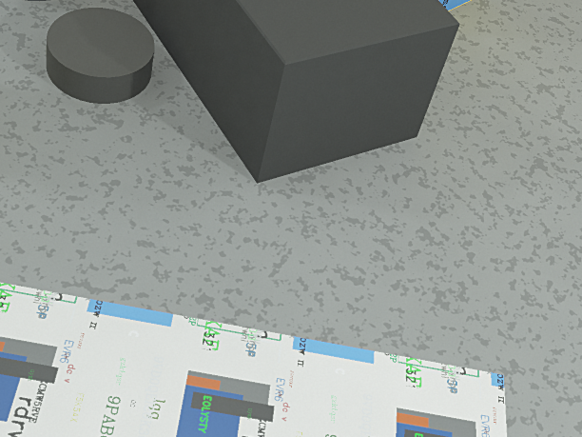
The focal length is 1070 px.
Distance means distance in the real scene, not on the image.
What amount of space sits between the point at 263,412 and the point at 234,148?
0.465ft

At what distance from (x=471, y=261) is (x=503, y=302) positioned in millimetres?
25

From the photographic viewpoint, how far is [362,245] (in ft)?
1.588

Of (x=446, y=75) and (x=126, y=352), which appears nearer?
(x=126, y=352)

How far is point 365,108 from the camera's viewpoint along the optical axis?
0.495 meters

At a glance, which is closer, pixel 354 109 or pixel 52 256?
pixel 52 256

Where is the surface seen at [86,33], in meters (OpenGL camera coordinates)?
(-0.099, 0.089, -0.517)

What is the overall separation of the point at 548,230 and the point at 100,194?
8.33 inches

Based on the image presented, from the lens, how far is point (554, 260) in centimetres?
50.0

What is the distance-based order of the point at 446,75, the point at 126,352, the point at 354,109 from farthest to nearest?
the point at 446,75 > the point at 354,109 > the point at 126,352

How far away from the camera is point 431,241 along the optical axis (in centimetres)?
49.3

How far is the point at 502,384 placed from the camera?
0.447 meters

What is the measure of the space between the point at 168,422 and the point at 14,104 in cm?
18.1

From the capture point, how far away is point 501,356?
457 millimetres

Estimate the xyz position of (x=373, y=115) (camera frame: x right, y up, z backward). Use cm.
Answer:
(3.9, 4.8, -50.3)

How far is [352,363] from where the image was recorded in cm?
44.0

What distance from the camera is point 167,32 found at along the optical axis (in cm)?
53.8
